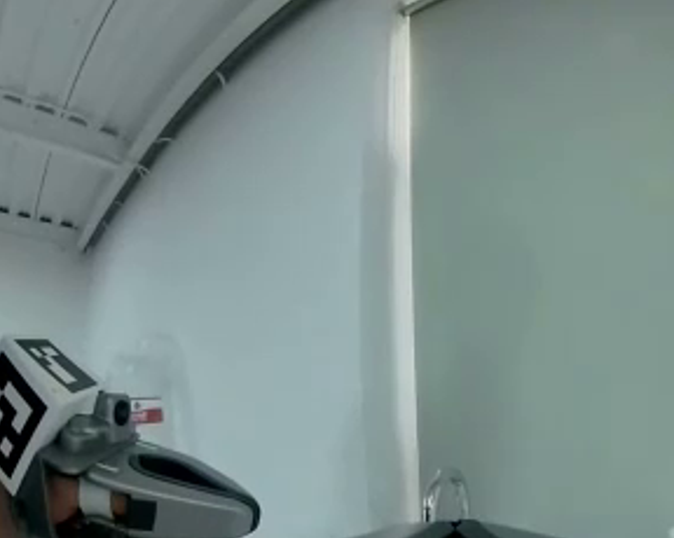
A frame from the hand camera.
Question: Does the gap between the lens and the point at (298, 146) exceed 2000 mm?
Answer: No.

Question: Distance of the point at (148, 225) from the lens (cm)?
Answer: 215.1 cm.

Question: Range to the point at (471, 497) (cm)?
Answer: 64.8 cm.

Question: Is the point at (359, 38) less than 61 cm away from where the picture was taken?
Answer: No.

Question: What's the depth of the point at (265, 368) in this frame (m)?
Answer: 1.007 m.

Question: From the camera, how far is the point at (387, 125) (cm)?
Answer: 107.2 cm.

